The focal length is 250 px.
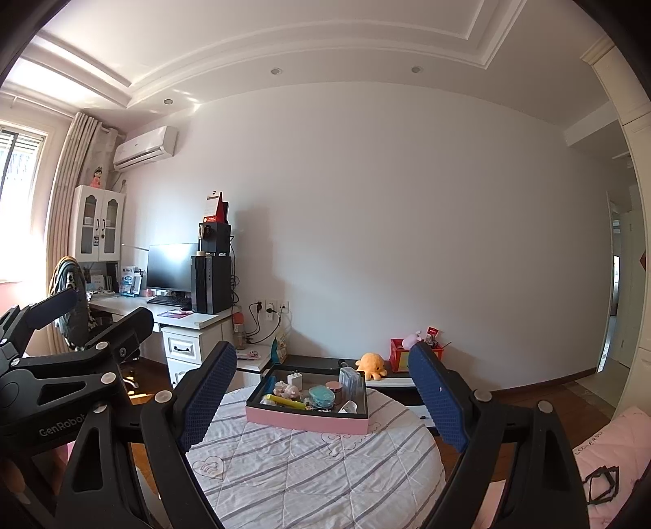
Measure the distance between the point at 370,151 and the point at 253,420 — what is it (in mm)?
1773

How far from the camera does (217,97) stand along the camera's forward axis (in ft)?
5.700

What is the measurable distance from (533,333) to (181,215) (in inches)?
124.32

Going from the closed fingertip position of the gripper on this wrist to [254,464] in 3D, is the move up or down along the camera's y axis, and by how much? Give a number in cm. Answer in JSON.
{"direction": "down", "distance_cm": 31.3}

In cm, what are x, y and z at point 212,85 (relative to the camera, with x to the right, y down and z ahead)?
(-93.0, -166.6, 153.0)

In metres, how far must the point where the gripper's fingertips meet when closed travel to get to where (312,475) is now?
0.388

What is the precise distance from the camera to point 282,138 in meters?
1.709

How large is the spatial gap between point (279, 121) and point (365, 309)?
1603 mm

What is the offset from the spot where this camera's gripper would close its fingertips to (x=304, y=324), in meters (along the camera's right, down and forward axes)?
(-0.119, 0.283, 1.616)

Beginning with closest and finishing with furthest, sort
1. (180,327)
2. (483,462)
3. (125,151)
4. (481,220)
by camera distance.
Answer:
(483,462)
(180,327)
(481,220)
(125,151)

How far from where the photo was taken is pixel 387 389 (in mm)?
1313

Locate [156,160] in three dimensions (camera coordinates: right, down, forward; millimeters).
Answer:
(-1604, -1152, 1859)

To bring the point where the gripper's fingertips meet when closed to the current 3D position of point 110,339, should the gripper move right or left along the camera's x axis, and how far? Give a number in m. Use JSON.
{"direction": "left", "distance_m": 0.104}

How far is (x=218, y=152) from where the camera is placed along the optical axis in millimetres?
1775

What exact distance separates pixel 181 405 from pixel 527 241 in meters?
2.282

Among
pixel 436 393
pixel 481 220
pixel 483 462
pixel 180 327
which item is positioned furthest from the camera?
pixel 481 220

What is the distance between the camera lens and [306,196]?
170.8cm

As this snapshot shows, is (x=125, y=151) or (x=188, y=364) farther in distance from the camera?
(x=125, y=151)

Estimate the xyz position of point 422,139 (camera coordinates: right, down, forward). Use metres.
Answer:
(0.778, -1.066, 1.586)

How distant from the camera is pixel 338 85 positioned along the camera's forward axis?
5.342 feet

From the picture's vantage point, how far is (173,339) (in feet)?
4.186

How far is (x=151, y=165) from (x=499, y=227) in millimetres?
3158

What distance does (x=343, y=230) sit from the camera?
169.0 centimetres

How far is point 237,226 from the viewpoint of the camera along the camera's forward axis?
5.820 feet

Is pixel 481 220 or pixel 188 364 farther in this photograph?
pixel 481 220

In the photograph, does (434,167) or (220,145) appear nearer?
(434,167)

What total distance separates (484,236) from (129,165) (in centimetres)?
332.3
